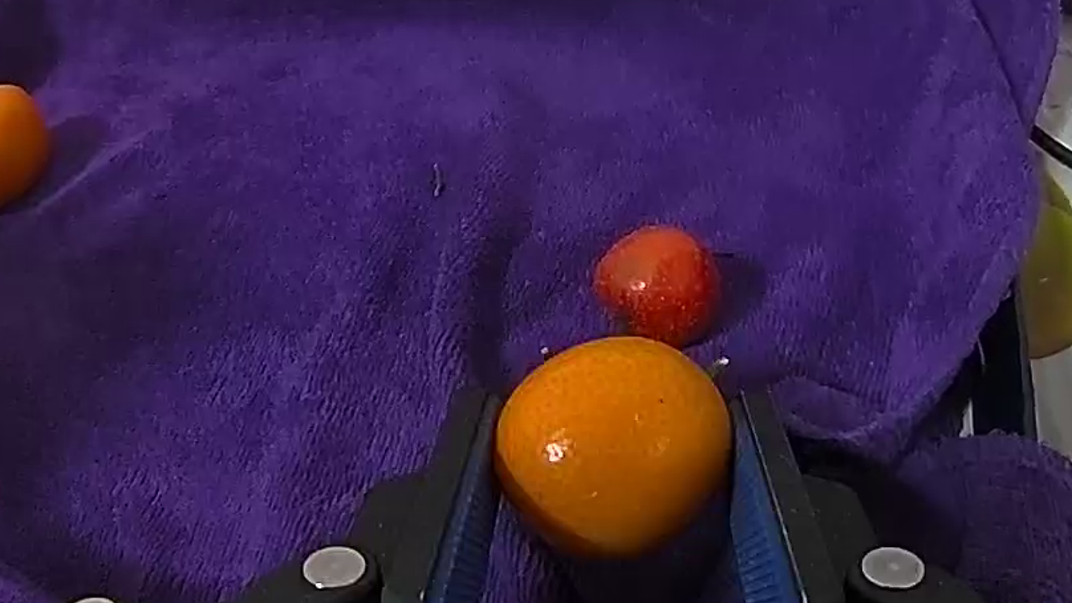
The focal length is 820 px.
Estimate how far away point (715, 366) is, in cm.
14.6
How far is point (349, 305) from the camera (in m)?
0.166
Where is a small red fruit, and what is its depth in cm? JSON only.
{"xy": [656, 281], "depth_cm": 14.6}
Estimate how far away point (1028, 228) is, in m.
0.131
